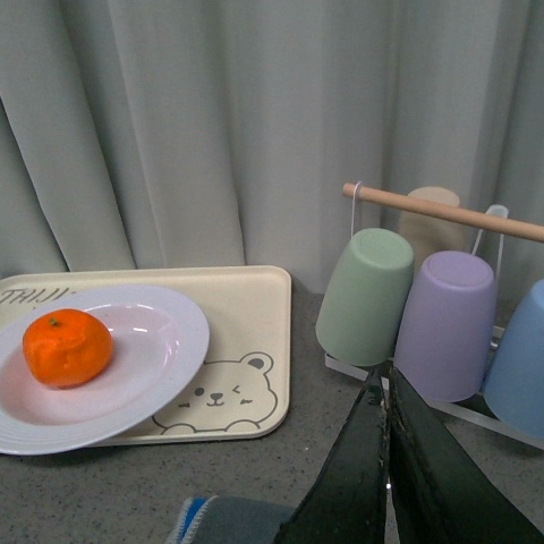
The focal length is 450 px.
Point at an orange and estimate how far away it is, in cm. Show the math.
Pixel: (67, 342)
Endpoints: (54, 312), (82, 384)
Apparent size = sqrt((82 - 54)^2 + (384 - 312)^2) = 77 px
True size: about 7.4 cm
Depth = focal length * true size / apparent size = 450 * 7.4 / 77 = 43.2 cm
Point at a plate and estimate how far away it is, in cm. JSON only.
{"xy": [160, 329], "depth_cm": 49.6}
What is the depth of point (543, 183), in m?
0.524
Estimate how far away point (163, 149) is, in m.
0.485
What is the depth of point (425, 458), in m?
0.072
